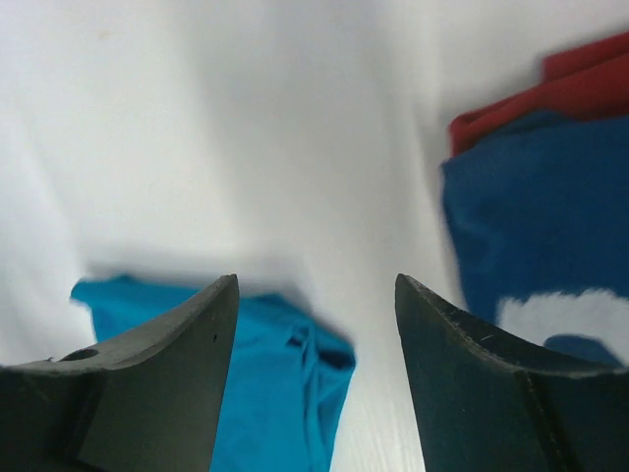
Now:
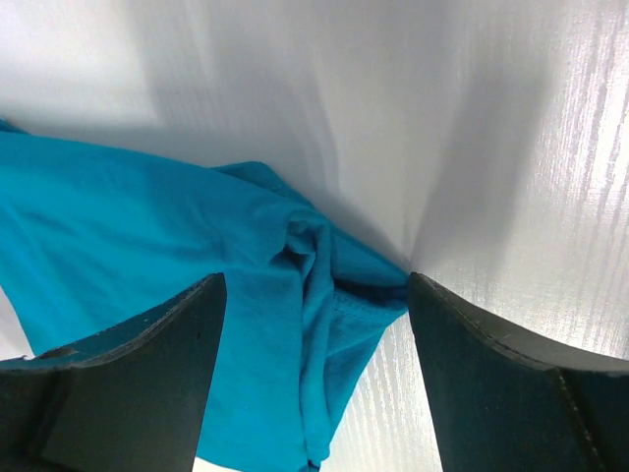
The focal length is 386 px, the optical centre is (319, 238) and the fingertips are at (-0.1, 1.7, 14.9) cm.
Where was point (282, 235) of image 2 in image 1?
[290, 330]
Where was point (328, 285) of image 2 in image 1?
[315, 356]
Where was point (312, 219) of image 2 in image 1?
[305, 321]
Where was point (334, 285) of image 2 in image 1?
[318, 355]
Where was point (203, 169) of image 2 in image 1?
[247, 299]
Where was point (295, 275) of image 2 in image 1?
[297, 351]
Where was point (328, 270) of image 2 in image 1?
[314, 347]
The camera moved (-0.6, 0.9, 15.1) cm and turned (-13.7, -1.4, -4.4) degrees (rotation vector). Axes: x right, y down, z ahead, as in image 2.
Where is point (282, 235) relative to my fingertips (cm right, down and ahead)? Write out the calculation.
Match in image 1: (290, 330)
Lens distortion: too large to triangulate
Estimated depth: about 14.0 cm
Right of the camera = (x - centre x) * depth / focal length = (282 - 319) * 14.0 / 386 = -1.3 cm
Down from the camera = (y - centre y) * depth / focal length = (235 - 238) * 14.0 / 386 = -0.1 cm
Offset = (right, down, depth) - fingertips = (-1.3, -0.1, 14.0) - (-0.1, 1.7, 14.9) = (-1.2, -1.8, -0.9) cm
Is that point where the fingertips would close? no
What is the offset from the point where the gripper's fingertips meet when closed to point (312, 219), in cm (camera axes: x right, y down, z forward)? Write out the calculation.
Match in image 1: (305, 321)
Lens distortion: too large to triangulate
Estimated depth: about 14.0 cm
Right of the camera = (x - centre x) * depth / focal length = (312 - 319) * 14.0 / 386 = -0.3 cm
Down from the camera = (y - centre y) * depth / focal length = (219 - 238) * 14.0 / 386 = -0.7 cm
Offset = (right, down, depth) - fingertips = (-0.3, -0.7, 14.0) - (-0.1, 1.7, 14.9) = (-0.2, -2.4, -0.9) cm
Is that point where the fingertips would close? no
